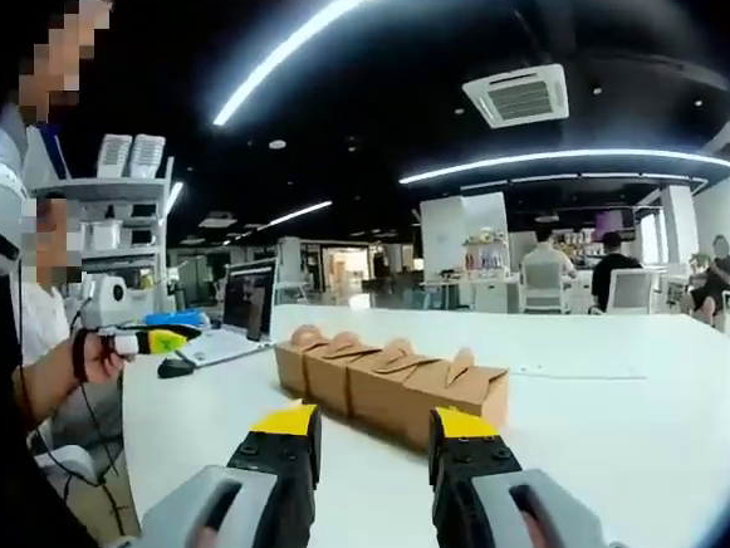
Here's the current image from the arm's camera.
Please determine how far apart the spot at 160,288 and the spot at 270,287 are. Give it in meters. Answer in a sentence.
Answer: The distance is about 1.62 m.
Estimate the real-world distance between the spot at 520,170 and the spot at 224,328. Give it in meters. Answer in a sentence.
Answer: I get 4.85 m.
I want to know how far the spot at 224,328 is from the camera. Give it in meters. Answer in a sentence.
Answer: That's 0.89 m.
I want to know how far the spot at 176,293 is from the spot at 371,267. Give it in meters. Tell me briefly.
Answer: About 4.28 m apart.
What depth would a depth sensor at the camera report for the spot at 270,287? Give it in meters. Answer in a sentence.
Answer: It's 0.74 m away.
What's the camera depth reading for the spot at 176,293? Give it in meters. Tell me briefly.
Answer: About 1.19 m from the camera.
Compared to the spot at 496,148, how much farther from the lens is the spot at 371,267? Give it in meters. Answer in a sentence.
Answer: It's 2.21 m farther away.
Let me know how far beyond the spot at 160,288 the spot at 520,170 sits along the viewing direction. Give it in meters. Tell me briefly.
Answer: Something like 2.20 m.
